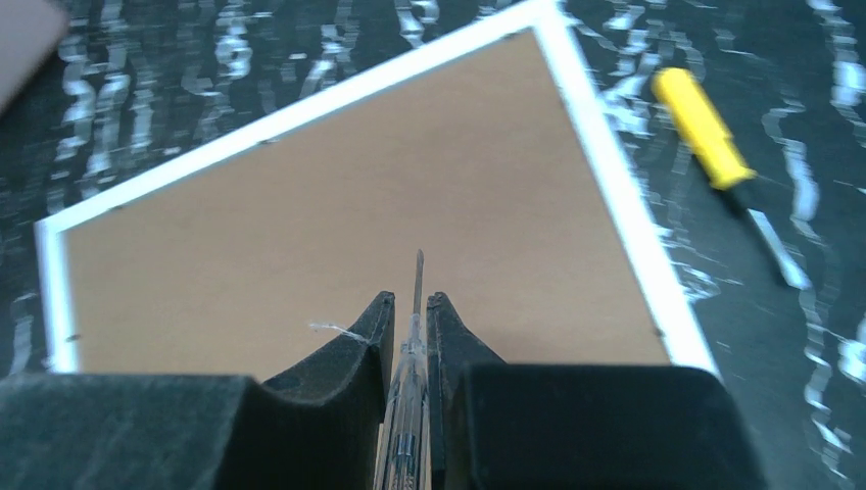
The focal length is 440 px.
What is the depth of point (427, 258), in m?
0.289
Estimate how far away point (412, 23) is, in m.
0.339
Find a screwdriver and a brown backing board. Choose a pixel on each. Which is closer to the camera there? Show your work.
Screwdriver: at (677, 91), depth ≈ 27.2 cm
Brown backing board: at (259, 250), depth ≈ 32.0 cm
Compare the depths: 27.2 < 32.0
Answer: screwdriver
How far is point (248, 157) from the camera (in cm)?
33.6
